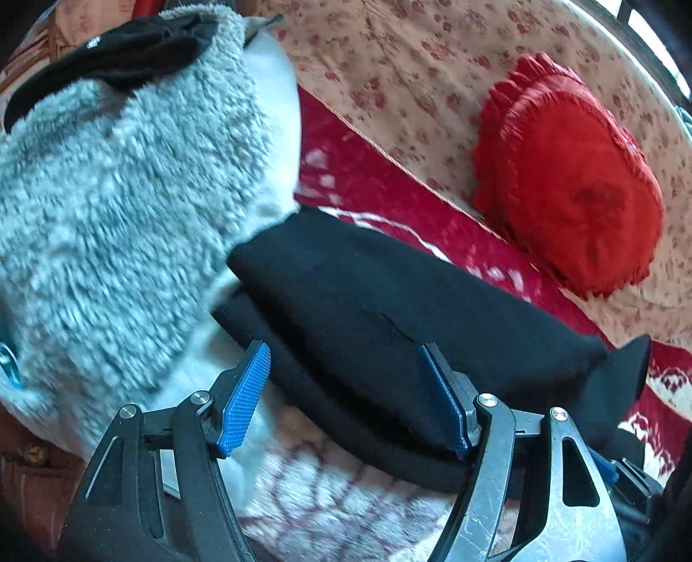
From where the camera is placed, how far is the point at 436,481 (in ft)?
0.416

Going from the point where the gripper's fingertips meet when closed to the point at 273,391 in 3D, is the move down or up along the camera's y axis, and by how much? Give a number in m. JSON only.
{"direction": "down", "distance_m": 0.032}

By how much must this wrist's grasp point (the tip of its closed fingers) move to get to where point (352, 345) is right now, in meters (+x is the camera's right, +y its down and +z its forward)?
(0.006, 0.000, 0.015)

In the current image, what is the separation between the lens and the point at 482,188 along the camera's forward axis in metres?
0.348

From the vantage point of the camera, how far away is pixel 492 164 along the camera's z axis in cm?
31.6

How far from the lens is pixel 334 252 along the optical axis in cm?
17.9

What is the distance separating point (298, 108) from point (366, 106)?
0.190m

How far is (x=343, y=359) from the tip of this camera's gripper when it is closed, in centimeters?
1.1

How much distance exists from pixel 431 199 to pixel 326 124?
0.160 meters

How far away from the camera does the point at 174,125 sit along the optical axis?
0.425 feet

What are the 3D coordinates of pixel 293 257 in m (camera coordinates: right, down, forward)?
(-0.031, -0.017, 0.166)

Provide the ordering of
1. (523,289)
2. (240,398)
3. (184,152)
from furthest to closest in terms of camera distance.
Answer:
(523,289)
(184,152)
(240,398)

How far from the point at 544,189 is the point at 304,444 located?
0.393 meters

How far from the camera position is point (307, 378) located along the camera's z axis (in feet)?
0.452

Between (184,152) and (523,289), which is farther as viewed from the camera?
(523,289)

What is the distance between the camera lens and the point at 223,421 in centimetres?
6.5

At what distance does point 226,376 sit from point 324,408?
69mm

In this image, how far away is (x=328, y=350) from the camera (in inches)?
5.48

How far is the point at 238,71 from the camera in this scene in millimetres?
182

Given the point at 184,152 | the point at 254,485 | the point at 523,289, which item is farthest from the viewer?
the point at 523,289

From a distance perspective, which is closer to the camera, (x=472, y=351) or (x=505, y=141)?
(x=472, y=351)

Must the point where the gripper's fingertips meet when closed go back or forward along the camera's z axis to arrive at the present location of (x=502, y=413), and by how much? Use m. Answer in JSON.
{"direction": "back", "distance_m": 0.065}

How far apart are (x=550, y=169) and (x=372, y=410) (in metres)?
0.357

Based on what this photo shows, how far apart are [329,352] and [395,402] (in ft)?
0.153

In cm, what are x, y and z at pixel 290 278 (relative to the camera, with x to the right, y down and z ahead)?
(-3.1, -0.3, 15.5)

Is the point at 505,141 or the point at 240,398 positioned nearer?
the point at 240,398

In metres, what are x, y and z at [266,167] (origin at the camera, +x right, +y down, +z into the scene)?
(-0.064, -0.098, 0.201)
